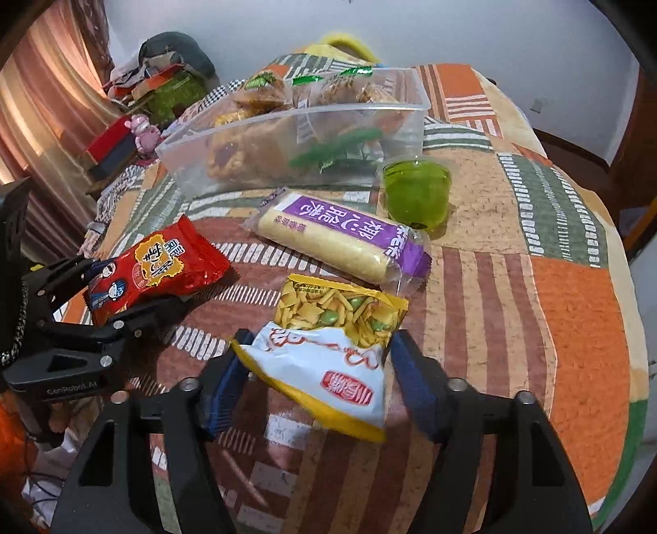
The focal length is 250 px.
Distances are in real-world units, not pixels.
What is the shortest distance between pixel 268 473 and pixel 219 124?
287 mm

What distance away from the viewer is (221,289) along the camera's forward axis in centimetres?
15.4

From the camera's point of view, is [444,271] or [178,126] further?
[178,126]

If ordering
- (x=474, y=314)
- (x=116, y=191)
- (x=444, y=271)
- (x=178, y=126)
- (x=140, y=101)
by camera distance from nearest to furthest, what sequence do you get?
(x=474, y=314) → (x=444, y=271) → (x=116, y=191) → (x=178, y=126) → (x=140, y=101)

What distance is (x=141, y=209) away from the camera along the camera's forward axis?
28.5cm

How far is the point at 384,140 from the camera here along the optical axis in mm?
157

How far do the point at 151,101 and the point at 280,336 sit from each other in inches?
68.21

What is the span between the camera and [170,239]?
0.523 ft

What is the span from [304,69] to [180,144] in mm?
592

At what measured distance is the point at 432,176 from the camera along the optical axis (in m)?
0.14

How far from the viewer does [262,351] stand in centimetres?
9.7

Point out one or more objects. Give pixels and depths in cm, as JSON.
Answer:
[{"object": "yellow pack", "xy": [329, 345], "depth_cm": 10.1}, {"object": "small pink figurine", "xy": [145, 130], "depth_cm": 75.7}, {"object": "purple roll", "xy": [345, 242], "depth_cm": 13.4}, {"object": "patchwork-print tablecloth", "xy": [513, 263], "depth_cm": 13.4}]

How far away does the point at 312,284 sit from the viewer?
0.12m

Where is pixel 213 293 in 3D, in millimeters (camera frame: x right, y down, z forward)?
(-70, 13, 154)

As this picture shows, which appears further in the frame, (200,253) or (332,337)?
(200,253)

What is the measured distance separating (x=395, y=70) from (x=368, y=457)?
13.09 inches

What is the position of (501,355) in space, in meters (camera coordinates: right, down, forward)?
(0.090, 0.041, 0.099)

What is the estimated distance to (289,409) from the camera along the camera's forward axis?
0.331 ft
